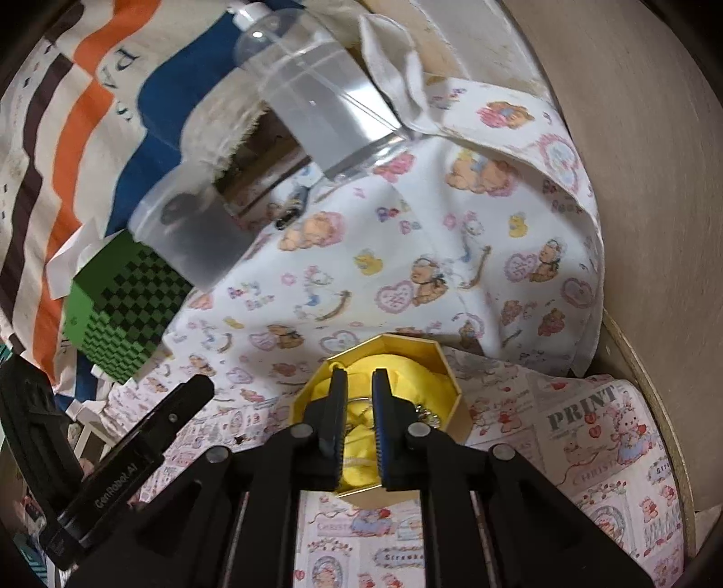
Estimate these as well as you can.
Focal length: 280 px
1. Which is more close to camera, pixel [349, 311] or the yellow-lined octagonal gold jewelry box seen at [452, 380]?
the yellow-lined octagonal gold jewelry box seen at [452, 380]
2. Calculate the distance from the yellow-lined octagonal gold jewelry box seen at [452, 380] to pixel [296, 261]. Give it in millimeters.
roughly 124 millimeters
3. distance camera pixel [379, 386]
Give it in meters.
roughly 0.103 meters
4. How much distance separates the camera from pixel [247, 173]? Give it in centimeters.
roughly 27.5 centimeters
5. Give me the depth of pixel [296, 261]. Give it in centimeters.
roughly 17.9 centimeters
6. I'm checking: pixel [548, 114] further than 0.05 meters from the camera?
yep
